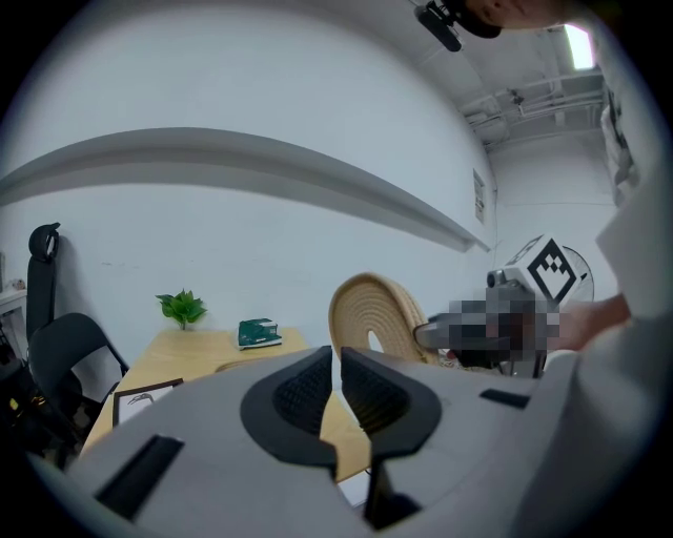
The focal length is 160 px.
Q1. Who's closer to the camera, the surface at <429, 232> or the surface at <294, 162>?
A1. The surface at <294, 162>, I think.

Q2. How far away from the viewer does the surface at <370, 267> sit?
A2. The depth is 91.7 cm.

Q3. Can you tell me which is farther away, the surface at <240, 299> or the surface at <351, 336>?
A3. the surface at <240, 299>

